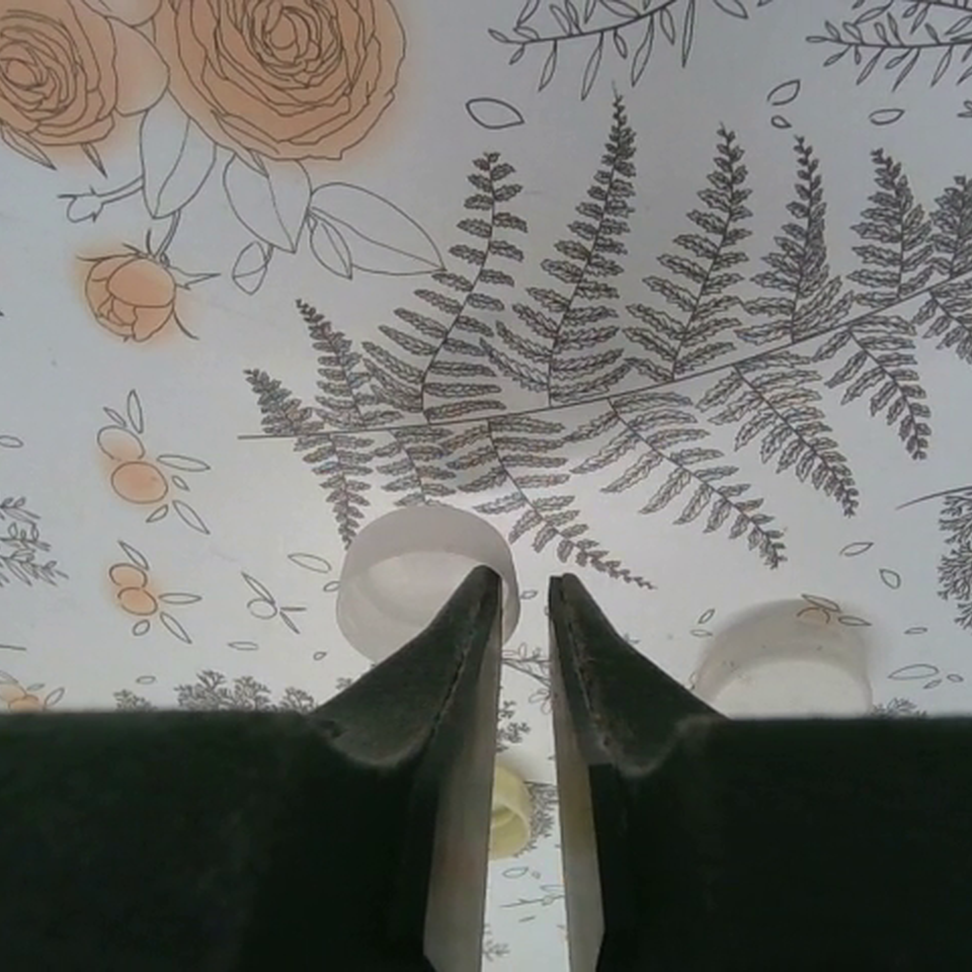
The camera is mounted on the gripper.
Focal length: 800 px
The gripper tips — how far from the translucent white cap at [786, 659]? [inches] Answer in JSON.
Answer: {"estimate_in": 2.7}
